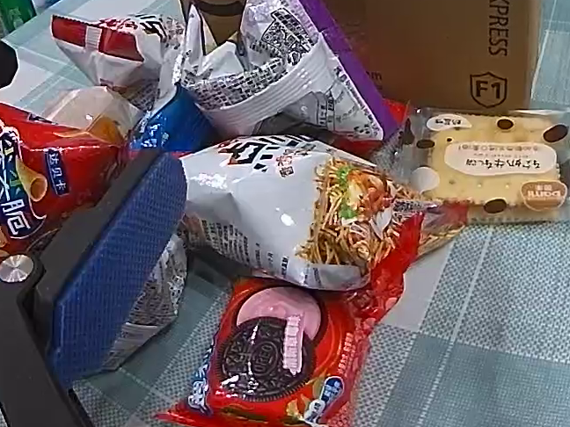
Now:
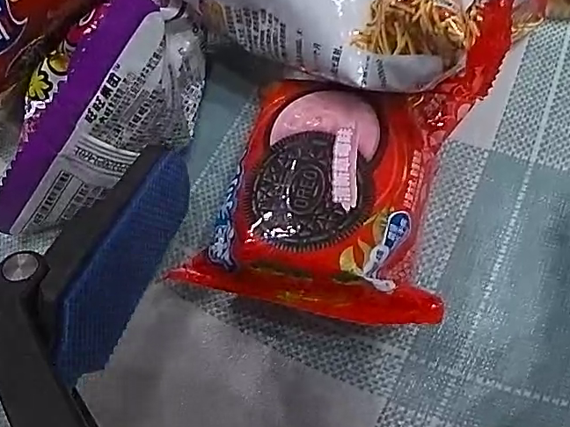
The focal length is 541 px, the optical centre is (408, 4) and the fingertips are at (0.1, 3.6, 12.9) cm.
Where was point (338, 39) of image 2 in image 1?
[285, 251]
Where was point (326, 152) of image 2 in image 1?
[279, 332]
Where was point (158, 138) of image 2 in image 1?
[151, 314]
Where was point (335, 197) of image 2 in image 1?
[285, 365]
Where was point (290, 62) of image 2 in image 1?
[252, 265]
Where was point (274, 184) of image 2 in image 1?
[240, 353]
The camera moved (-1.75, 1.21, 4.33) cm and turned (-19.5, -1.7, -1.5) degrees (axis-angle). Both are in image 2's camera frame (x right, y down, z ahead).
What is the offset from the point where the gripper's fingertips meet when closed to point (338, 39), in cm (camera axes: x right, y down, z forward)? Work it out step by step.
In image 1: (285, 251)
Lens distortion: too large to triangulate
Estimated depth ≈ 12.4 cm
Right of the camera = (x - centre x) * depth / focal length = (338 - 408) * 12.4 / 541 = -1.6 cm
Down from the camera = (y - centre y) * depth / focal length = (39 - 4) * 12.4 / 541 = 0.8 cm
From the fingertips = (right, down, depth) - fingertips = (-1.6, 0.8, 12.4) - (0.1, 3.6, 12.9) = (-1.7, -2.8, -0.5) cm
Between the fingers? no
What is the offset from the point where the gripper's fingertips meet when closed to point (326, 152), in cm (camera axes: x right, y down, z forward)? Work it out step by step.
In image 1: (279, 332)
Lens distortion: too large to triangulate
Estimated depth ≈ 12.3 cm
Right of the camera = (x - centre x) * depth / focal length = (326 - 408) * 12.3 / 541 = -1.9 cm
Down from the camera = (y - centre y) * depth / focal length = (152 - 4) * 12.3 / 541 = 3.4 cm
From the fingertips = (right, down, depth) - fingertips = (-1.9, 3.4, 12.3) - (0.1, 3.6, 12.9) = (-2.0, -0.2, -0.6) cm
Between the fingers? maybe
